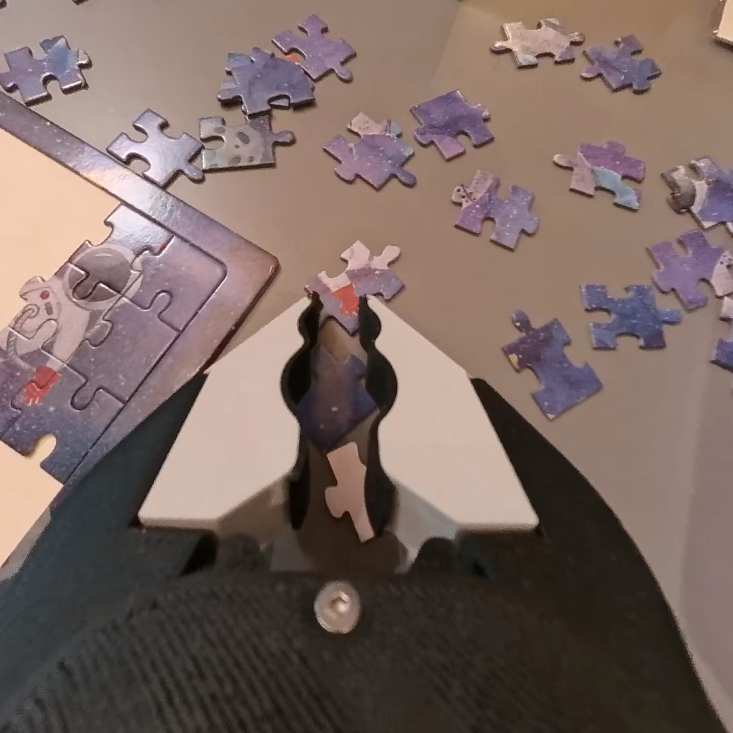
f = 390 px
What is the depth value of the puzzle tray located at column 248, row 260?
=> ~15.2 cm
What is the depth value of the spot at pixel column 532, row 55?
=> ~18.9 cm
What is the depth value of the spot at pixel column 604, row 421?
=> ~15.9 cm
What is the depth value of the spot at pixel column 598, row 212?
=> ~17.8 cm
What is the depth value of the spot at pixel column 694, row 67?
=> ~20.1 cm
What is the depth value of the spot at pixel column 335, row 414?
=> ~14.6 cm
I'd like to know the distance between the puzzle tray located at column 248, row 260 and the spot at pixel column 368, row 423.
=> ~8.0 cm
